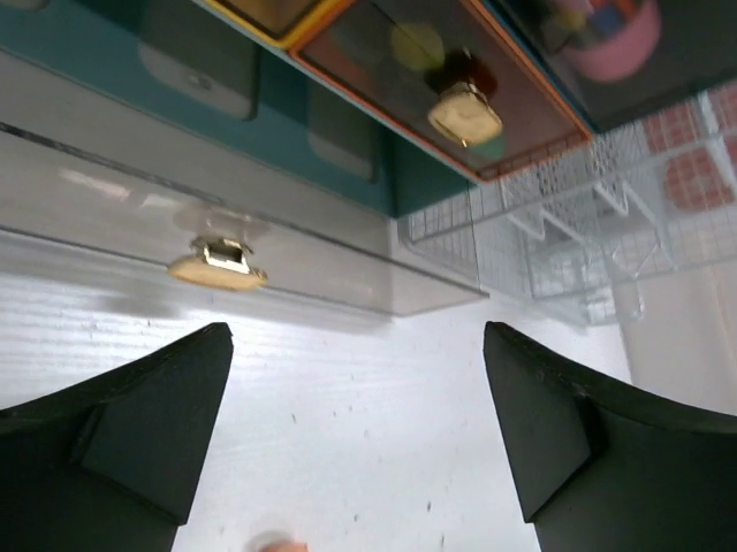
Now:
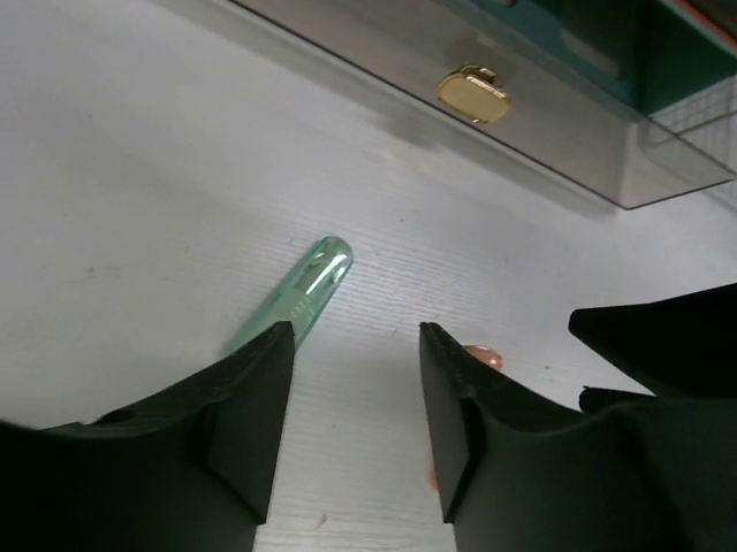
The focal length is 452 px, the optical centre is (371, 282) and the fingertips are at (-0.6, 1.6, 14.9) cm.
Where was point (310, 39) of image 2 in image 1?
out of view
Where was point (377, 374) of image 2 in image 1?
out of view
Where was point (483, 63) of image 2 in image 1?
[223, 232]
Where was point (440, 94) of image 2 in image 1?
[177, 274]
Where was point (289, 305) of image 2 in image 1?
out of view
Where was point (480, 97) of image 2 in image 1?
[227, 274]
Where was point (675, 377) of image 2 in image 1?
out of view
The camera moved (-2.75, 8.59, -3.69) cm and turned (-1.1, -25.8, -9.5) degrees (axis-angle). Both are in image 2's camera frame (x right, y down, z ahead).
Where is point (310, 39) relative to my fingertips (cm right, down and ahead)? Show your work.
Match in image 1: out of view, so can't triangulate
Depth: about 25.1 cm
Right of the camera = (x - centre x) * depth / focal length = (310 - 371) * 25.1 / 452 = -3.4 cm
Down from the camera = (y - centre y) * depth / focal length = (39 - 282) * 25.1 / 452 = -13.5 cm
Offset = (right, down, depth) - fingertips = (-3.4, -13.5, 25.1) - (-0.6, 1.6, 14.9) = (-2.8, -15.1, 10.2) cm
Is that point where the fingertips would close? no
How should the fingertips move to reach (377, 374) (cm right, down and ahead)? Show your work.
Match in image 1: out of view, so can't triangulate
Depth: about 24.0 cm
Right of the camera = (x - centre x) * depth / focal length = (377 - 371) * 24.0 / 452 = 0.3 cm
Down from the camera = (y - centre y) * depth / focal length = (374 - 282) * 24.0 / 452 = 4.9 cm
Offset = (right, down, depth) - fingertips = (0.3, 4.9, 24.0) - (-0.6, 1.6, 14.9) = (0.9, 3.3, 9.1) cm
Is that point where the fingertips would close? no
